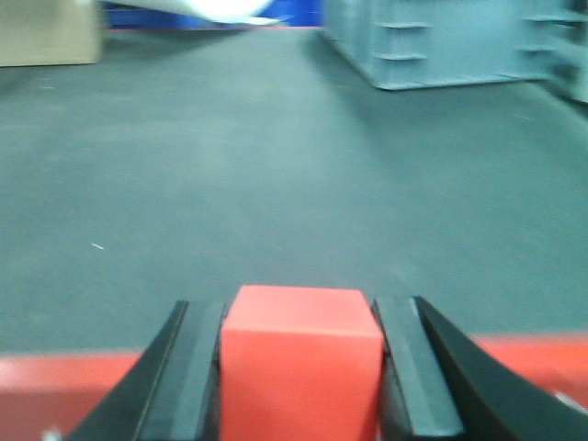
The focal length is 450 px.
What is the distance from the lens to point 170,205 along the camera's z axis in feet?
1.85

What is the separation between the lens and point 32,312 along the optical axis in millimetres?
408

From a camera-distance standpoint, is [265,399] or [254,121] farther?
[254,121]

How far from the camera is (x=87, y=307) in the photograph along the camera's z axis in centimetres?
41.4

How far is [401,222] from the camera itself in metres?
0.52

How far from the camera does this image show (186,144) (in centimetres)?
71.8

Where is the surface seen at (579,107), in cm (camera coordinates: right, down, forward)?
(49.3, -16.8, 78.9)

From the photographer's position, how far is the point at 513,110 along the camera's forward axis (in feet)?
2.69

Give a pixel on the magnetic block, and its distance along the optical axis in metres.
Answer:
[302, 367], 0.090 metres

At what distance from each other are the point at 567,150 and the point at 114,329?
0.66 metres

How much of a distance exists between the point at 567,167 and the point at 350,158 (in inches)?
11.91

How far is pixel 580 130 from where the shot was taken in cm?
75.1

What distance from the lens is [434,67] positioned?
2.762 feet

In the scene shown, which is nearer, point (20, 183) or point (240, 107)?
point (20, 183)

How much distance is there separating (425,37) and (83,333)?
72.4 cm

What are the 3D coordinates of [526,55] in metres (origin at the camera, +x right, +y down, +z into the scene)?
(0.433, -0.278, 0.848)

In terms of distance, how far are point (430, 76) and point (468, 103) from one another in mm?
87

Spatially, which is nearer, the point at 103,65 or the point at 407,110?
the point at 407,110
